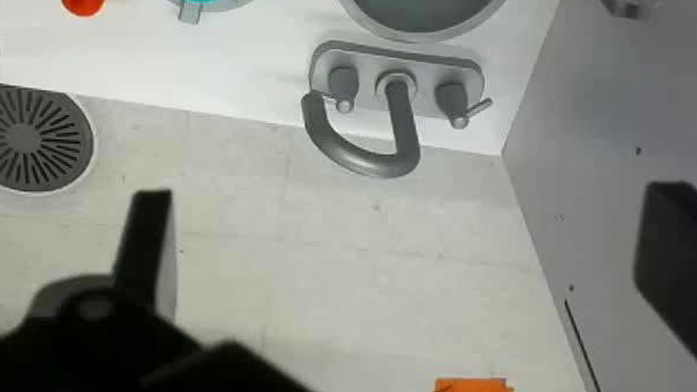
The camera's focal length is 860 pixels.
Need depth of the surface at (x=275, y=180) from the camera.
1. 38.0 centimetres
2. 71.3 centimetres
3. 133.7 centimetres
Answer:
3
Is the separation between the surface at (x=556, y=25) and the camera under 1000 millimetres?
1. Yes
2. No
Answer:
1
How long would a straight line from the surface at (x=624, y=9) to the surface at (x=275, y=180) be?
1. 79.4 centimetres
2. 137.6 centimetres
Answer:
1
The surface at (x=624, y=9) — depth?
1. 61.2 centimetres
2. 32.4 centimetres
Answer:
1
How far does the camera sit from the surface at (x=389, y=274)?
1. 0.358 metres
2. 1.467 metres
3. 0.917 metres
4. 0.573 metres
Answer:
2
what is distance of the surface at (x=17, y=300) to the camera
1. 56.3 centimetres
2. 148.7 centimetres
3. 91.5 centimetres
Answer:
2
